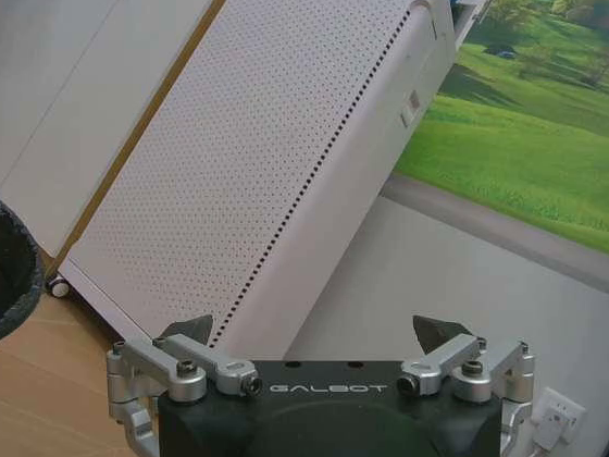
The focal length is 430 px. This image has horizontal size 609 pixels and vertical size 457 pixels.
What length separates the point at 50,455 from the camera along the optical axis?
57.5 centimetres

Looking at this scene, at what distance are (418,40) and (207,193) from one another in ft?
1.815

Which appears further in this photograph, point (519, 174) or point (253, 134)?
point (519, 174)

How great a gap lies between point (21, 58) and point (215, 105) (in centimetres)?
96.0

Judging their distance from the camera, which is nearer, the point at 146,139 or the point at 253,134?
the point at 253,134

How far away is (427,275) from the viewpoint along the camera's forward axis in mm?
1167

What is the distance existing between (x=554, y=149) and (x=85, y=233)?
123.6 centimetres

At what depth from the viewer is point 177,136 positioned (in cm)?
103.0

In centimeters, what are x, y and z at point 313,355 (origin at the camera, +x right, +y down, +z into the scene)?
(2.5, 36.5, 122.8)

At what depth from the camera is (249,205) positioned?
2.884 feet

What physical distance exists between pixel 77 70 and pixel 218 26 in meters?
0.514

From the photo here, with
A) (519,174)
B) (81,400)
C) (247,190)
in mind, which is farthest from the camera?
(519,174)

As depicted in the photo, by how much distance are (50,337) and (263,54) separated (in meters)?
0.777

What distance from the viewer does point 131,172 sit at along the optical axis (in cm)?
106.5

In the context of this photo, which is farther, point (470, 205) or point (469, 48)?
point (469, 48)

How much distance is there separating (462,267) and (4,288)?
1032 millimetres

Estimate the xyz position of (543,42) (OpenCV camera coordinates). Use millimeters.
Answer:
(681, -530, 1221)

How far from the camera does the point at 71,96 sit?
1.254 meters

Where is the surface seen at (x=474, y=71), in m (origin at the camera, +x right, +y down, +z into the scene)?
(0.510, -0.473, 1.283)

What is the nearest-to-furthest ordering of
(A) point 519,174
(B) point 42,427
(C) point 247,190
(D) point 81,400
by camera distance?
(B) point 42,427 < (D) point 81,400 < (C) point 247,190 < (A) point 519,174

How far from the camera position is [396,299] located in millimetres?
1185

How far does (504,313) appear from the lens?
1.064m

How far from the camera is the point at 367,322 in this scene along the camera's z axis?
120.0 cm
